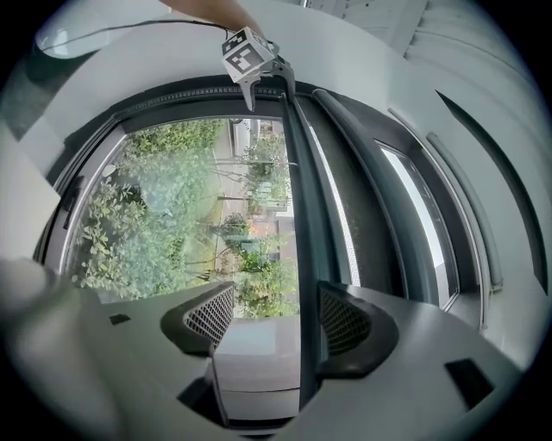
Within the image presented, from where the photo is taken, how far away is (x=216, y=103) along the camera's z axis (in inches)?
11.95

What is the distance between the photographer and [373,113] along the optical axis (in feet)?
1.167

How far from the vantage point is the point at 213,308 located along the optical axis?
0.213 feet

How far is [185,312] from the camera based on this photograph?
0.045m

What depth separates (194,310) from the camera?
0.164 ft

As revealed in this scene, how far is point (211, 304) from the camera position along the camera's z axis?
0.209ft

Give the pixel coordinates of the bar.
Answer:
(306, 215)

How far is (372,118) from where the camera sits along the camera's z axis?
14.81 inches
